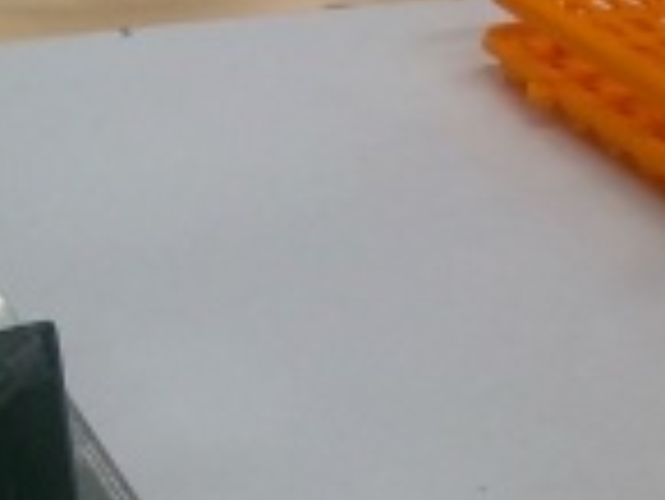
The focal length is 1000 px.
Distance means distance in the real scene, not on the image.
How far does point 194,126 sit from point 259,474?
0.601ft

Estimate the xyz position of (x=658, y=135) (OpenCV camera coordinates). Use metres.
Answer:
(0.145, -0.051, 0.434)

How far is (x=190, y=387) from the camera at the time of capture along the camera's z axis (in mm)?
292

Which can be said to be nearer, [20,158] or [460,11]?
[20,158]

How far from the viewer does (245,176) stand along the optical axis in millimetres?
387

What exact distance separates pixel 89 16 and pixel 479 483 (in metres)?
0.343

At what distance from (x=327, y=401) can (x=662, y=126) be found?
0.226 metres

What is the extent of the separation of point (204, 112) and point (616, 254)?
177 millimetres

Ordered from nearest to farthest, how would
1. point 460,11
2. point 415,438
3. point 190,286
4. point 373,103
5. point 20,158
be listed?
1. point 415,438
2. point 190,286
3. point 20,158
4. point 373,103
5. point 460,11

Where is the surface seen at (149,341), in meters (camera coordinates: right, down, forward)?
(-0.054, 0.028, 0.306)

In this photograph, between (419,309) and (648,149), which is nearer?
(419,309)

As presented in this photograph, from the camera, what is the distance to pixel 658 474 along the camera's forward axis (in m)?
0.289

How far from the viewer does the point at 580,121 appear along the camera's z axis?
45.6cm

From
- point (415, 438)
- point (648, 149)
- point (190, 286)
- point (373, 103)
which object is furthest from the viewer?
point (373, 103)

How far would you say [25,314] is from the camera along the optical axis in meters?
0.308

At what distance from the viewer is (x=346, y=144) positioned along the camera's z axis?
41.8cm

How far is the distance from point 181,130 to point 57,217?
76 millimetres

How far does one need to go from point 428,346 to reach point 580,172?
0.488 feet

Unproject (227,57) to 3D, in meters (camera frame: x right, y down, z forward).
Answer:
(-0.045, -0.085, 0.465)

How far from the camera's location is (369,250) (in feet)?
1.184

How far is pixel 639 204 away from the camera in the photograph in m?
0.416

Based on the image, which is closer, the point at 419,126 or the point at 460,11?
the point at 419,126

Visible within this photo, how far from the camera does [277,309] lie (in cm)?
32.7
